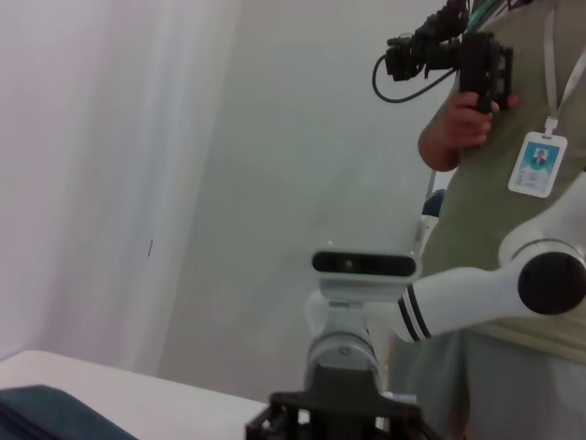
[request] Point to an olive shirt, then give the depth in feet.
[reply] (482, 203), 3 feet
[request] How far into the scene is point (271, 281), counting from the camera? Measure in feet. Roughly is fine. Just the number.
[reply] 6
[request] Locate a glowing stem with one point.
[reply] Not in view
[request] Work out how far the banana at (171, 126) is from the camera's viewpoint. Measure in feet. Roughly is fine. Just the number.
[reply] Banana not found
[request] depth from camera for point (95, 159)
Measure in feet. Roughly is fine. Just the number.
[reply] 3
